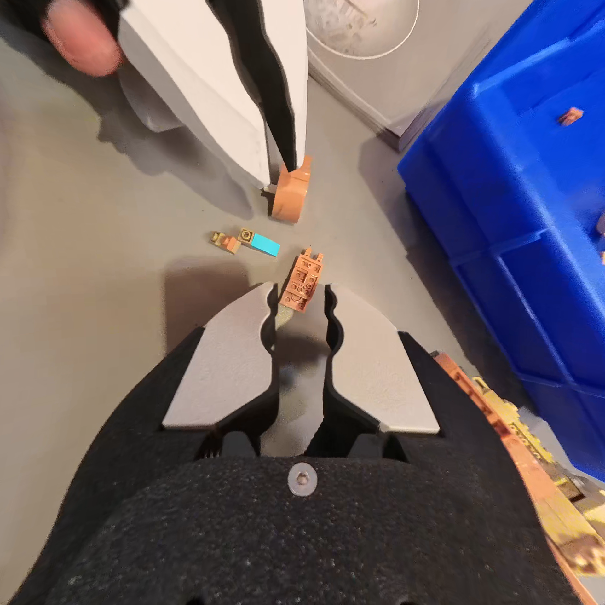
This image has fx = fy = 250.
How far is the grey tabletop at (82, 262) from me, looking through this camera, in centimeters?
14 centimeters
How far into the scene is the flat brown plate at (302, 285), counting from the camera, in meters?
0.15 meters
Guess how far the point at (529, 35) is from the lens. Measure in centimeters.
8 centimeters
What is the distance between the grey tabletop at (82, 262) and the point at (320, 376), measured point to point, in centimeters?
15 centimeters
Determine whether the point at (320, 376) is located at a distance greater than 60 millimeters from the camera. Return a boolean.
true
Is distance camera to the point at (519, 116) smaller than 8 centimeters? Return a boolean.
false
